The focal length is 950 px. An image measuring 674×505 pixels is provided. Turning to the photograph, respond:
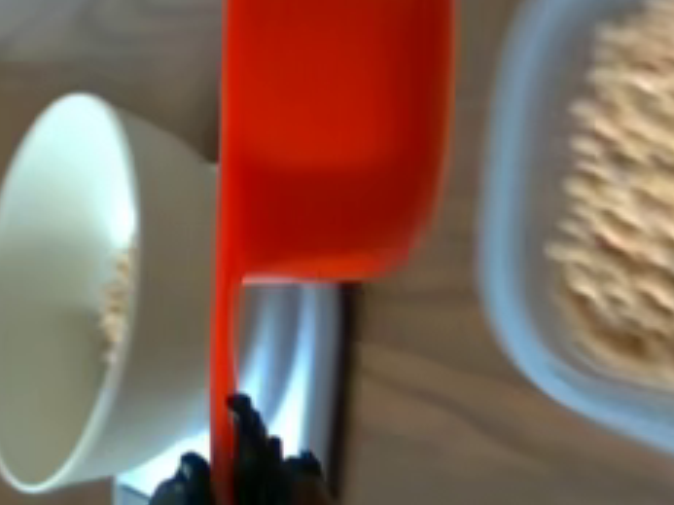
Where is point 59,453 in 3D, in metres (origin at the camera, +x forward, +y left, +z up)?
(0.414, 0.124, -0.090)

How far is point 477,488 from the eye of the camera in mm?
332

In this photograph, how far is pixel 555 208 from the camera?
245 millimetres

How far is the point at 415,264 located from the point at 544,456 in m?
0.09

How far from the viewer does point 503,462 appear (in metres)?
0.33

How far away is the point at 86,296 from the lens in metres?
0.47

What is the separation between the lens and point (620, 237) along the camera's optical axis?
235 millimetres

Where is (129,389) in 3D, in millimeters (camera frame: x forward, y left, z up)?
(335, 74, -49)

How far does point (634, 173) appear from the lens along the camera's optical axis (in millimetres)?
236

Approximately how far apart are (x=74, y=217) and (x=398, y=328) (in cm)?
18.0

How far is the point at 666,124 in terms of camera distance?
232mm

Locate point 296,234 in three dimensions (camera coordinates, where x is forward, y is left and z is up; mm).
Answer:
(108, 5, 2)

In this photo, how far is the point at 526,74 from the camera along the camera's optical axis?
0.24 meters

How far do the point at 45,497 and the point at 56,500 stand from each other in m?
0.02

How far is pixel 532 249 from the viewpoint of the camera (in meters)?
0.24

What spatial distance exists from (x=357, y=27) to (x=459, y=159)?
0.25 m

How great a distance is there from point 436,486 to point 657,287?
0.481ft
